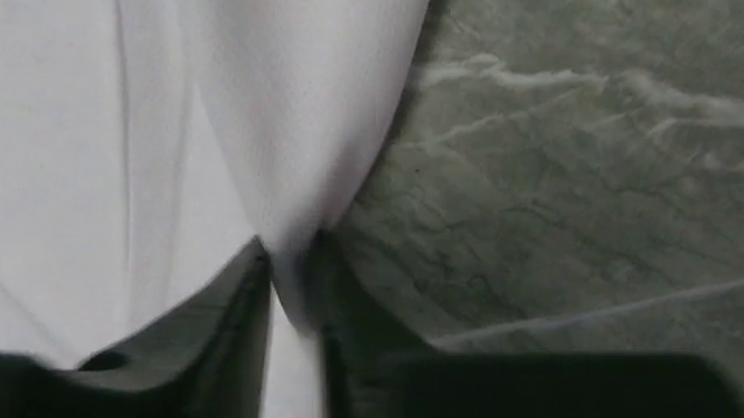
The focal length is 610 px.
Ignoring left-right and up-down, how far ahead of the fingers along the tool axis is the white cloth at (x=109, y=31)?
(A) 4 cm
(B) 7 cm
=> (A)
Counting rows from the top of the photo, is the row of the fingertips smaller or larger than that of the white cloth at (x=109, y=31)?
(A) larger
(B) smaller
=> (A)
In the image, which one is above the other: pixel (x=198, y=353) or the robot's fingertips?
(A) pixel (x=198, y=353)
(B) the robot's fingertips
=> (B)
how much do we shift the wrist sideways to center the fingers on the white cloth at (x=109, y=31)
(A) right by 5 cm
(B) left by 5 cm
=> (B)
